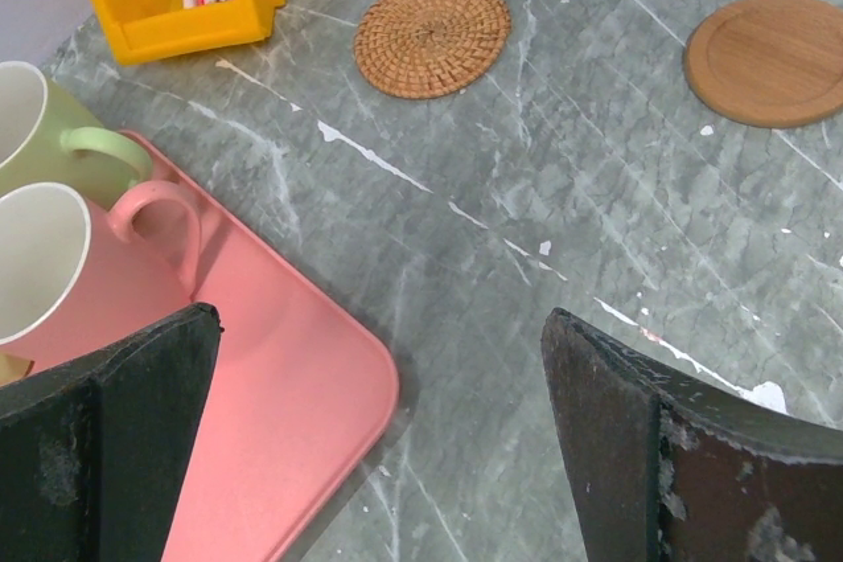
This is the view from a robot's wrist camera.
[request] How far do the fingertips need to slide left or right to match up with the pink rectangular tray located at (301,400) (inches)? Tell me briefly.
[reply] 1.9 inches to the left.
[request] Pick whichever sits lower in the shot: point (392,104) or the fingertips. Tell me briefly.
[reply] In the shot, the fingertips appear lower than point (392,104).
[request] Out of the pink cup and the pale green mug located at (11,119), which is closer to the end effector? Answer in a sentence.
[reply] The pink cup is the closer one.
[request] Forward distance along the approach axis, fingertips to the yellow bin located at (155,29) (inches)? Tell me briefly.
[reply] Approximately 11.6 inches.
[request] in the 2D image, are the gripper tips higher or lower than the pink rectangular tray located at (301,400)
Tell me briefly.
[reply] In the 2D image, the gripper tips appear higher than the pink rectangular tray located at (301,400).
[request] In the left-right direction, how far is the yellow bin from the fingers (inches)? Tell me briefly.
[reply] Looks like 6.8 inches to the left.
